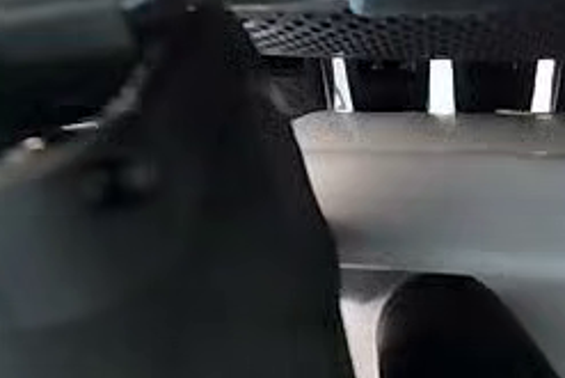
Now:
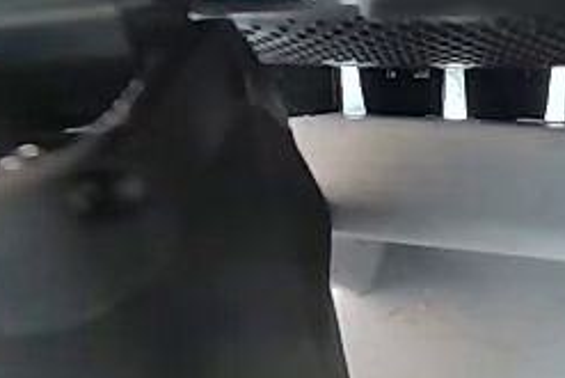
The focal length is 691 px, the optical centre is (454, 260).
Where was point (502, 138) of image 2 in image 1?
moved
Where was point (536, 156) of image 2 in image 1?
moved
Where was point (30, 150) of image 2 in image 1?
on the gripper
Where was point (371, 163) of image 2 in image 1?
moved
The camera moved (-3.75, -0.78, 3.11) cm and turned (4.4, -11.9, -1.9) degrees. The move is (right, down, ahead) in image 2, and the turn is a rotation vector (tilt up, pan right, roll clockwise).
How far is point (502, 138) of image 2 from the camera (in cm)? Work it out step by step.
In image 1: it moved, so can't triangulate
Depth by eye ≈ 8.2 cm
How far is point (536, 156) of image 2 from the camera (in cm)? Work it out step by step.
In image 1: it moved, so can't triangulate
Depth by eye ≈ 8.1 cm
